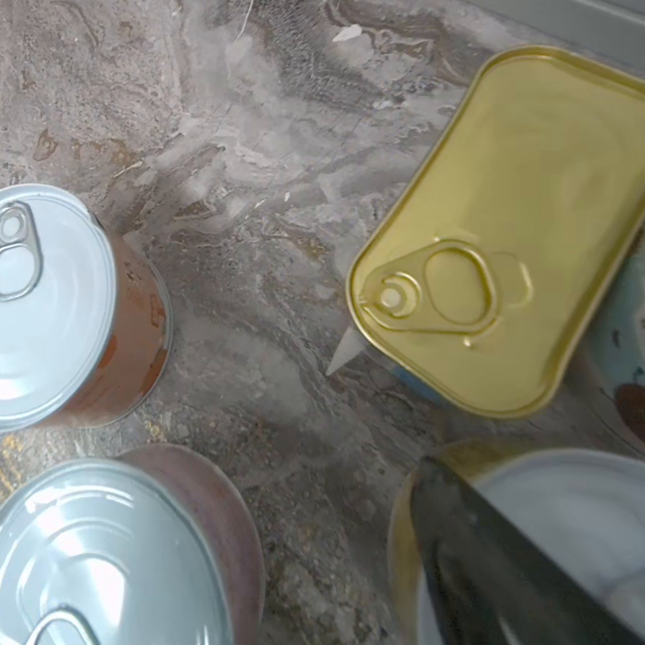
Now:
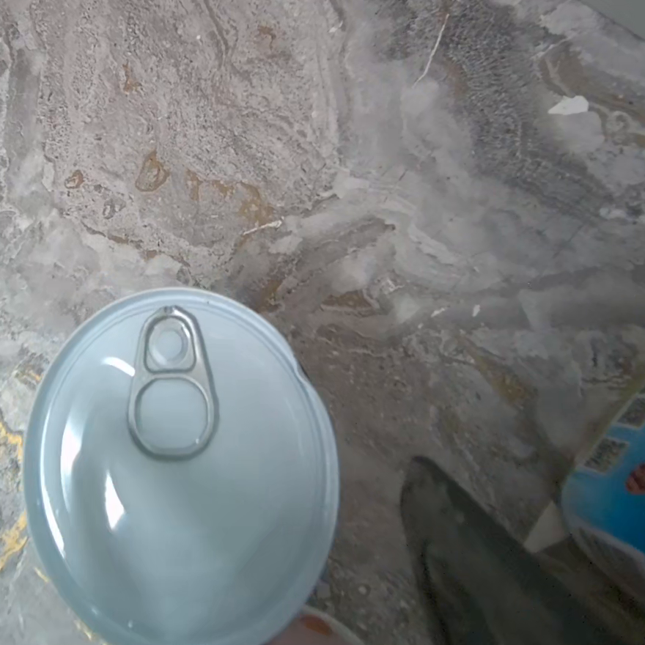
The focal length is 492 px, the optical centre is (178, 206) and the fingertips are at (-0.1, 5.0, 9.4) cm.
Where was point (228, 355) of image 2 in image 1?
[49, 224]
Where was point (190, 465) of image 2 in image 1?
[25, 299]
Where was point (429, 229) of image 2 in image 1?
[249, 144]
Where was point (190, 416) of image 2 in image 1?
[25, 268]
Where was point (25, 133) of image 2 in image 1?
out of view
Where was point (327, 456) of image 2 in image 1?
[110, 271]
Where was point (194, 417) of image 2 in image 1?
[27, 268]
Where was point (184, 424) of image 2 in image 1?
[20, 274]
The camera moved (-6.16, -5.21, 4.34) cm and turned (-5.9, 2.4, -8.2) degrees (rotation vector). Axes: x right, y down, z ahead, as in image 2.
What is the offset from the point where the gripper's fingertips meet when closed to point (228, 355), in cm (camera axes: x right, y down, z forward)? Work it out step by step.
Same point in image 1: (49, 224)
Lens distortion: small
With the camera's turn undone = (49, 224) rotated by (5.9, -2.4, 8.2) degrees = (29, 153)
Parallax in y = 153 - 355 = -202 px
Pixels from centre = 153 - 206 = -53 px
Depth = (focal length · move down - pixels from centre · move ahead) / parallax = (492 · (-5.21) - (-53) · 4.34) / (-202) = (-2563.32 - (-230.02)) / (-202) = -2333.3 / (-202) = 11.6 cm
Right of the camera ≈ 1.2 cm
Down from the camera ≈ 3.3 cm
Offset = (right, down, depth) - fingertips = (1.2, 3.3, 11.6) - (-0.1, 5.0, 9.4) = (1.3, -1.7, 2.2) cm
Between the fingers? no
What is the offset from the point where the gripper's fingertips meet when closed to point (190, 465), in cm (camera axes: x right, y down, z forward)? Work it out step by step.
Same point in image 1: (25, 299)
Lens distortion: small
With the camera's turn undone = (25, 299) rotated by (5.9, -2.4, 8.2) degrees = (-4, 224)
Parallax in y = 224 - 465 = -241 px
Pixels from centre = 224 - 206 = 18 px
Depth = (focal length · move down - pixels from centre · move ahead) / parallax = (492 · (-5.21) - 18 · 4.34) / (-241) = (-2563.32 - 78.12) / (-241) = -2641.44 / (-241) = 11.0 cm
Right of the camera ≈ 0.3 cm
Down from the camera ≈ 5.4 cm
Offset = (right, down, depth) - fingertips = (0.3, 5.4, 11.0) - (-0.1, 5.0, 9.4) = (0.4, 0.4, 1.6) cm
Between the fingers? maybe
